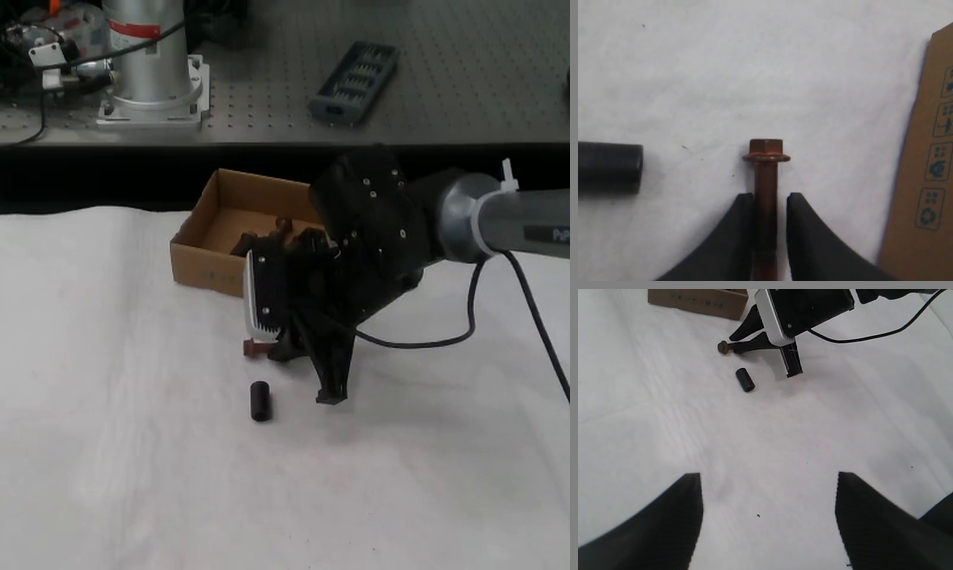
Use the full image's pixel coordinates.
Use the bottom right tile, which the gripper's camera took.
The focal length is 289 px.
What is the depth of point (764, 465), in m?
0.393
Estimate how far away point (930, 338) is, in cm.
72.9
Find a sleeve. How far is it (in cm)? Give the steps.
Position in the image: (746, 380)
Edges: (739, 369), (750, 390)
Size in pixels = √((750 - 739)² + (390 - 369)²) = 24 px
Actual size ≈ 3.7 cm
Depth = focal length × actual size / size in pixels = 289 × 3.7 / 24 = 44.6 cm
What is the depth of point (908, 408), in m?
0.567
